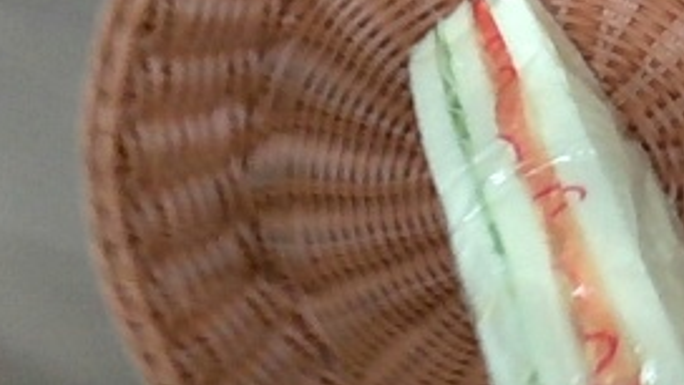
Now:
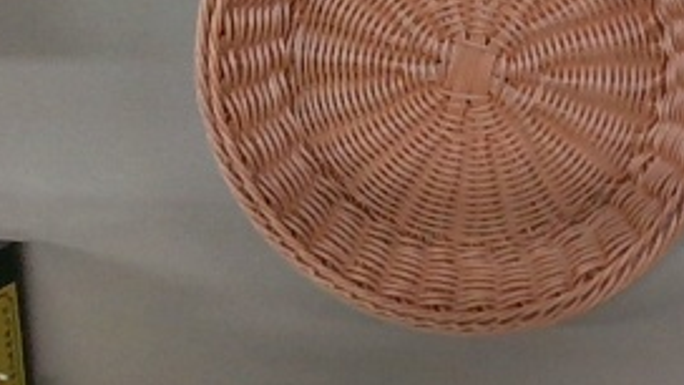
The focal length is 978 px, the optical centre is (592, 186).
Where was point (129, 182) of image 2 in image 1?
out of view
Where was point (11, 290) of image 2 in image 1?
out of view
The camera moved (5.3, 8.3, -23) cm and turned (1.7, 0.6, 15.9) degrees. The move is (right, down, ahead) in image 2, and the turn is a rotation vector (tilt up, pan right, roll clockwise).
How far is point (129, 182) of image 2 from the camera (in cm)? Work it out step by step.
Match in image 1: out of view, so can't triangulate
Depth: about 60.1 cm
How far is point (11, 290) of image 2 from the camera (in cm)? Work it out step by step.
Match in image 1: out of view, so can't triangulate
Depth: about 59.8 cm
